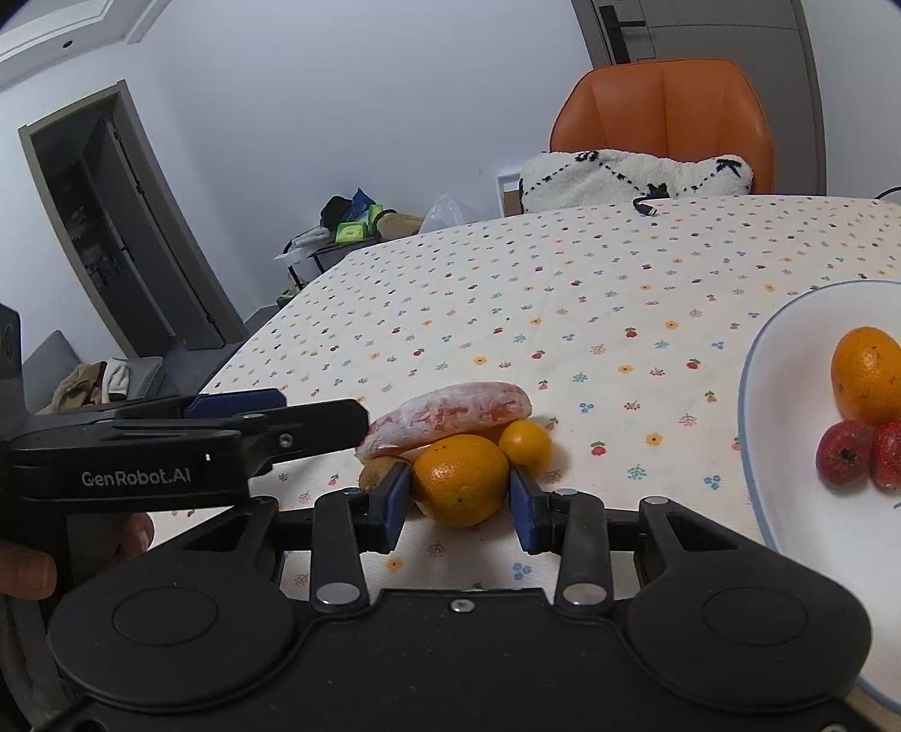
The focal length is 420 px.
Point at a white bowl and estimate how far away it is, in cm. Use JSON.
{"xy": [789, 451], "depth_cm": 12.2}
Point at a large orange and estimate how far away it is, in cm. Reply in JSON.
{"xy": [460, 479], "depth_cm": 13.6}
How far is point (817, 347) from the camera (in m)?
0.14
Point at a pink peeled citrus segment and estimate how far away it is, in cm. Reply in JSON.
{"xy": [451, 417], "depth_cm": 17.2}
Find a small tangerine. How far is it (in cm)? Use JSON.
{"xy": [525, 445], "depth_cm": 17.0}
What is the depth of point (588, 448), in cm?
18.1
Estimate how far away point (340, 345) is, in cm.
34.1
